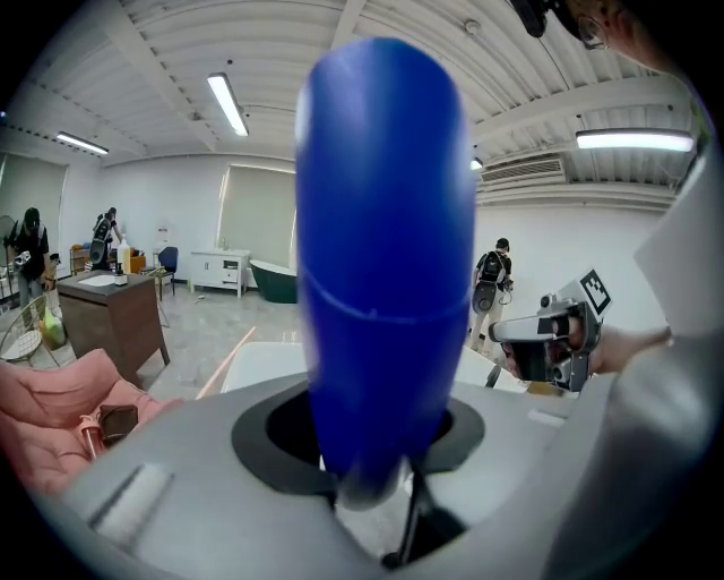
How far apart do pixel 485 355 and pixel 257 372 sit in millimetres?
2831

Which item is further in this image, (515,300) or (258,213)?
(258,213)

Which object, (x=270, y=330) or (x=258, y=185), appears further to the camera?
(x=258, y=185)

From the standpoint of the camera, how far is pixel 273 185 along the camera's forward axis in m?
2.968

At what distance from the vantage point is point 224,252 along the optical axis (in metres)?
2.499

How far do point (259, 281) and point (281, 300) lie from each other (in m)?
0.510

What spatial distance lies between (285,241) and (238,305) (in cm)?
161.0

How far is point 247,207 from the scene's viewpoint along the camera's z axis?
2884 millimetres

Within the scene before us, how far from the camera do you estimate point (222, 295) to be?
2629 millimetres

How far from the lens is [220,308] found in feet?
7.095

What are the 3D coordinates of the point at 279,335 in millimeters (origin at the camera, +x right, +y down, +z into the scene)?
(-947, 582, 1910)

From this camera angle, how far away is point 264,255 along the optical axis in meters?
3.244

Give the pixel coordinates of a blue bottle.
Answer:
(385,261)

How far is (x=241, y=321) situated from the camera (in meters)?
2.010

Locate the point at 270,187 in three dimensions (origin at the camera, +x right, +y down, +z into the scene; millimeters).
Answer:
(-1789, -2053, 2966)

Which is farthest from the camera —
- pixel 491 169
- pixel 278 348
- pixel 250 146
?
pixel 250 146

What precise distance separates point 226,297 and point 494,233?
515.8cm

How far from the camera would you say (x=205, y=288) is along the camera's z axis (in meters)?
2.727
